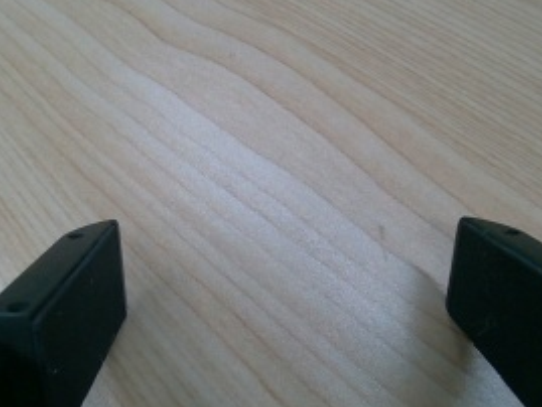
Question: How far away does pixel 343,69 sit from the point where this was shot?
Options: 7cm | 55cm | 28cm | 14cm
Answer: 14cm

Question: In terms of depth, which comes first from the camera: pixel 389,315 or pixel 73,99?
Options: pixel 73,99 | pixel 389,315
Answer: pixel 389,315

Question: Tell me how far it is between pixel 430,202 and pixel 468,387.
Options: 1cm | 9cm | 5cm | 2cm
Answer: 5cm

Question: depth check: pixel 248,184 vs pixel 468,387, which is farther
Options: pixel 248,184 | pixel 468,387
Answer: pixel 248,184

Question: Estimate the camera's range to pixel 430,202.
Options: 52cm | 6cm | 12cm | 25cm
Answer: 12cm

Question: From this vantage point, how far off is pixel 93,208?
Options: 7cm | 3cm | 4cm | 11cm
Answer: 11cm

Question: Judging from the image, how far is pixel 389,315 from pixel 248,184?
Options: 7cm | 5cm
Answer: 5cm

